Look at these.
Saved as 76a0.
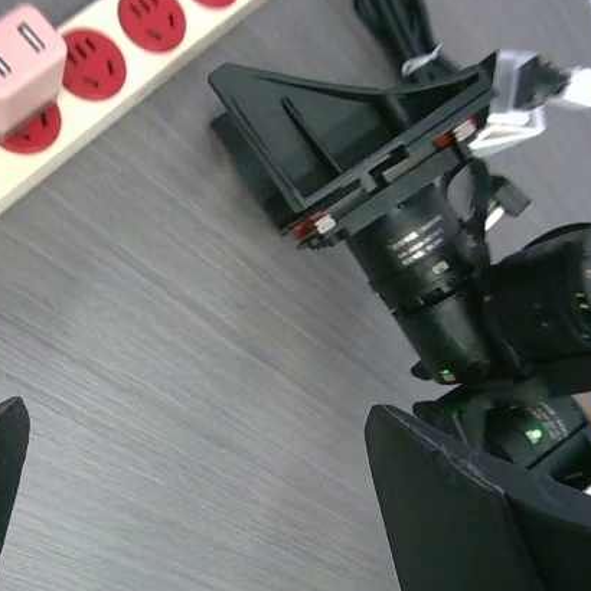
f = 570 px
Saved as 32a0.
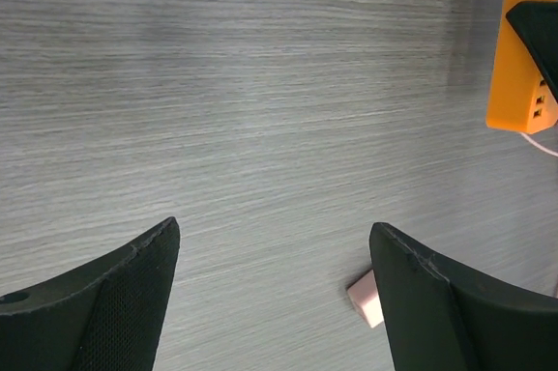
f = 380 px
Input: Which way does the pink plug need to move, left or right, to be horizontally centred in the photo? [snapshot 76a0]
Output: right
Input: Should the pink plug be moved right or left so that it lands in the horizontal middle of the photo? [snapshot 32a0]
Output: left
